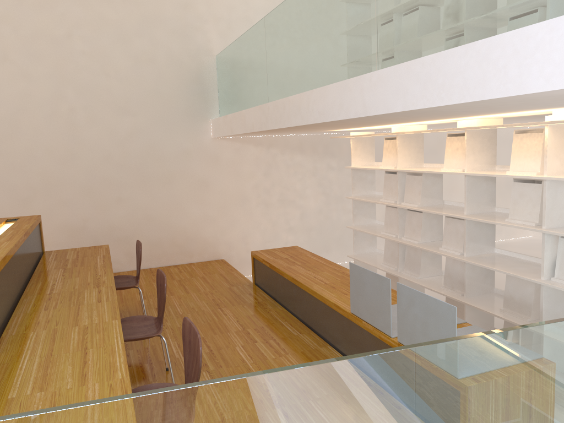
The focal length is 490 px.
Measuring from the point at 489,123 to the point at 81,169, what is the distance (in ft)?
14.1

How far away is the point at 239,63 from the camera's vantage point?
508 centimetres

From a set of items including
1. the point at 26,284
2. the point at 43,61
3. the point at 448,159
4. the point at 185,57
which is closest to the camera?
the point at 26,284

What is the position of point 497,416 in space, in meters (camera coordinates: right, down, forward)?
(0.74, 0.70, 1.66)

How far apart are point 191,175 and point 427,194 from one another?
297 centimetres

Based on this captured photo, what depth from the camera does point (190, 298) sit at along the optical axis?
185 inches

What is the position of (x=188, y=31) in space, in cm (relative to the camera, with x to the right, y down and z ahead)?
(-112, -215, 584)

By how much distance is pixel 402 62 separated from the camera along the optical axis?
2.46m

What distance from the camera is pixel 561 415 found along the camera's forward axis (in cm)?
175

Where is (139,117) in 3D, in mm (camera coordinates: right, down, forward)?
(-1682, -1105, 5748)

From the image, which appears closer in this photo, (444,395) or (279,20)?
(444,395)

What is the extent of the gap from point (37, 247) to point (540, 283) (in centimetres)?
365

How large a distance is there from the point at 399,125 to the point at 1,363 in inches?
148

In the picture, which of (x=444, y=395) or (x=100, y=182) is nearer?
(x=444, y=395)

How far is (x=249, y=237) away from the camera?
252 inches

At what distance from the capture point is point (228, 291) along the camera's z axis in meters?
4.86

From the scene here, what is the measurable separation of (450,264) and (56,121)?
4393mm

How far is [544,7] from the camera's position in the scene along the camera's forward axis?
168 cm

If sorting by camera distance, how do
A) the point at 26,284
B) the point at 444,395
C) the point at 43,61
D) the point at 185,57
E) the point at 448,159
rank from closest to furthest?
the point at 444,395 → the point at 26,284 → the point at 448,159 → the point at 43,61 → the point at 185,57

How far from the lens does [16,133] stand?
17.4 feet

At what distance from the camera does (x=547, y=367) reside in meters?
1.70

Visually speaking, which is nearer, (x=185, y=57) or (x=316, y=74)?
(x=316, y=74)

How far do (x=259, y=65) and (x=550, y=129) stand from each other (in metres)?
2.54
